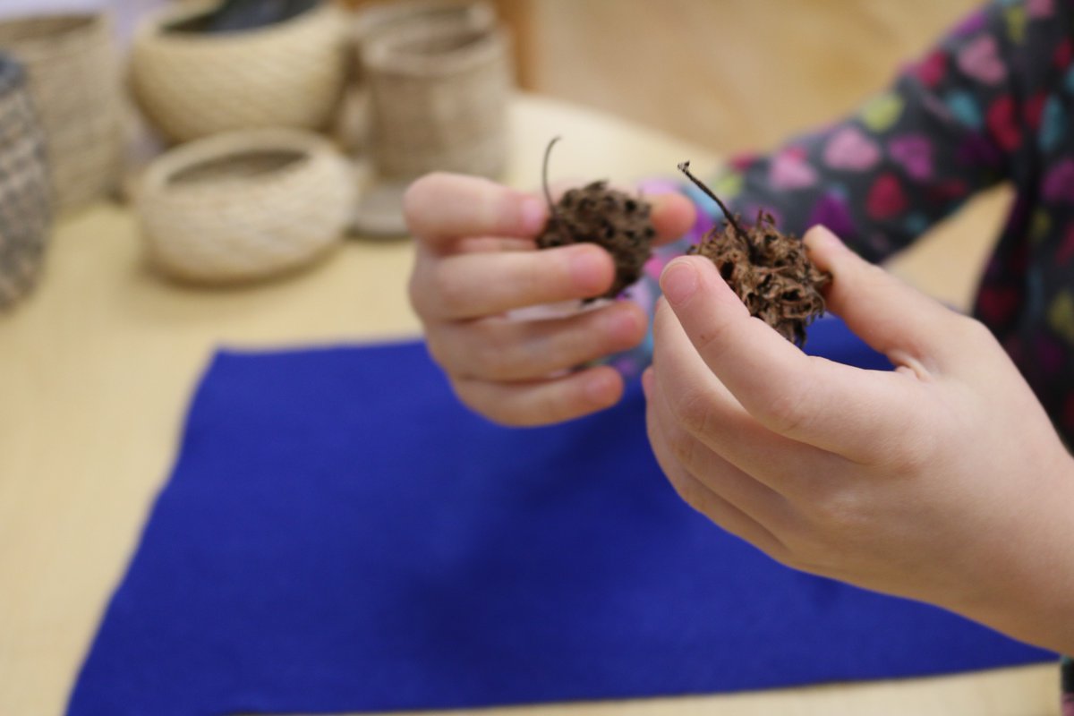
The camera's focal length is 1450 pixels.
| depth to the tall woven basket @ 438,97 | 65 cm. |
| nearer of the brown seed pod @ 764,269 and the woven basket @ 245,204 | The brown seed pod. |
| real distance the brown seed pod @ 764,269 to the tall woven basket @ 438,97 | 31 cm. |
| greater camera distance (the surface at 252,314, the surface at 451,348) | The surface at 252,314. |
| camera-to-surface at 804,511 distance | 36 cm. |
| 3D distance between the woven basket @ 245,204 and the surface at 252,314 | 5 cm. |
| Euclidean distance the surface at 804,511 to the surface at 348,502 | 20 cm. |
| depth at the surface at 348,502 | 51 cm. |
